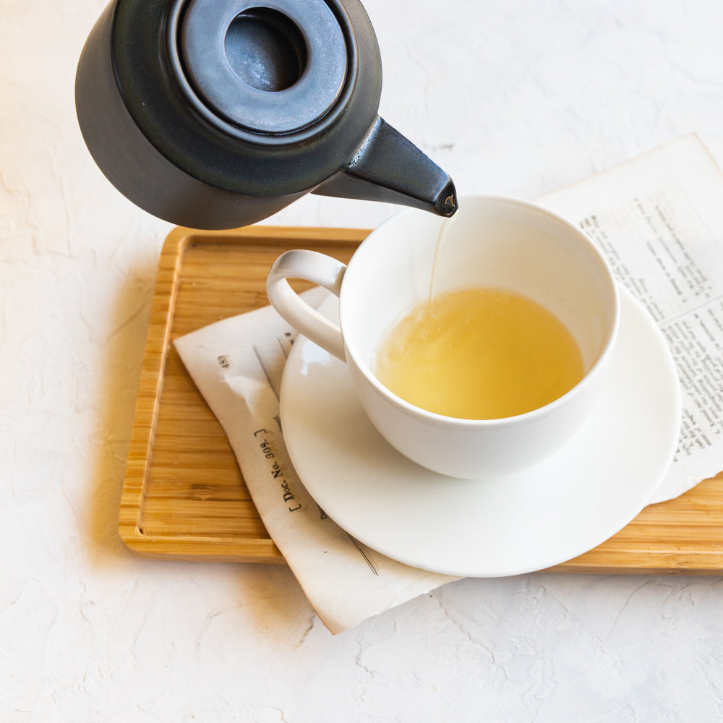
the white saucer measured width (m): 0.133
